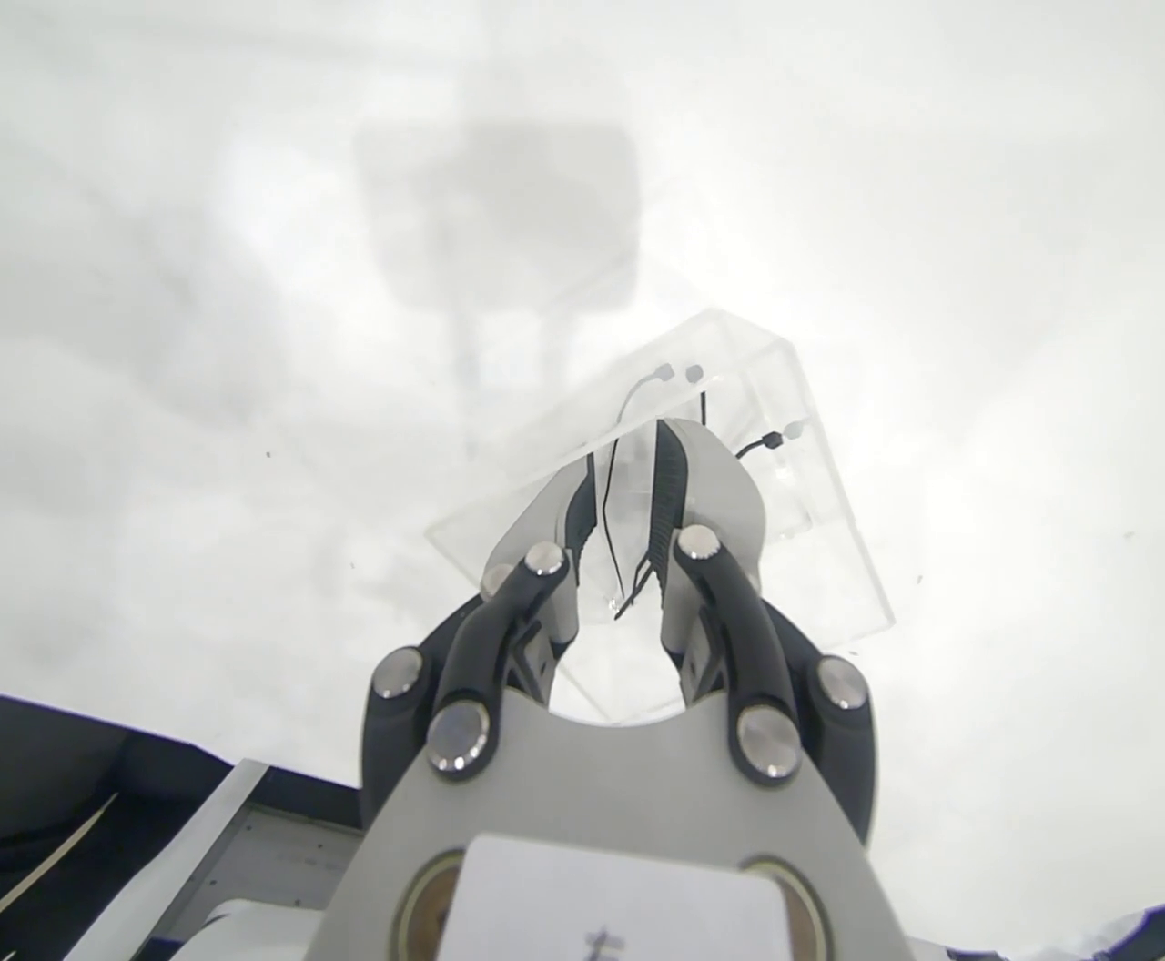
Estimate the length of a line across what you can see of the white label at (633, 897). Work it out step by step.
Real size: about 3.6 cm
Opposite edges: (454, 897), (782, 897)
Size in pixels = 782 - 454 = 328 px
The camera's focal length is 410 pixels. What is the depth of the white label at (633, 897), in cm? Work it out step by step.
Depth = focal length * real size / size in pixels = 410 * 3.6 / 328 = 4.5 cm
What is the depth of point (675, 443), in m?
0.11
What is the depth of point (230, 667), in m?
0.18
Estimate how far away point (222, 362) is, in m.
0.12
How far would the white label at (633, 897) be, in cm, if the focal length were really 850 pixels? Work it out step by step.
Depth = focal length * real size / size in pixels = 850 * 3.6 / 328 = 9.3 cm
